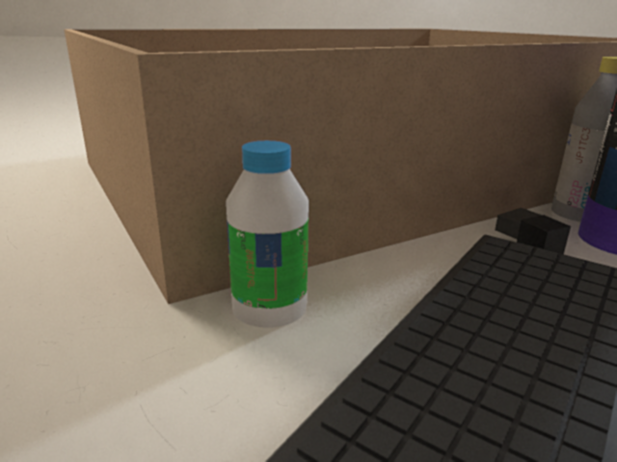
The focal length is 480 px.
Query: Could you figure out which of the bottle at 268,238 and the block at 544,233 is farther away? Reply in plain English.
Result: Of the bottle at 268,238 and the block at 544,233, the more distant from the viewpoint is the block.
Query: Measure the bottle at 268,238 to the block at 544,233, straight line. Roughly is fine. Reply in plain English.
Result: The segment joining the bottle at 268,238 and the block at 544,233 has a length of 10 in.
Query: How far is the spot at pixel 63,86 from me, looking through this camera? Roughly is fine. Reply in plain English.
Result: As far as I can tell, the spot at pixel 63,86 is 52 in from the camera.
Query: how far away is the spot at pixel 161,208 from the spot at pixel 581,392
Roughly is fine. Reply in plain English.
Result: The actual distance between the spot at pixel 581,392 and the spot at pixel 161,208 is close to 11 in.
Query: What's the z-distance of the spot at pixel 168,255 from the camera? Roughly is fine. Reply in plain English.
Result: Looking through the camera, the spot at pixel 168,255 is about 13 in away.
Query: From this vantage point, how far off is the spot at pixel 161,208? Roughly is fine. Reply in plain English.
Result: The depth of the spot at pixel 161,208 is 13 in.
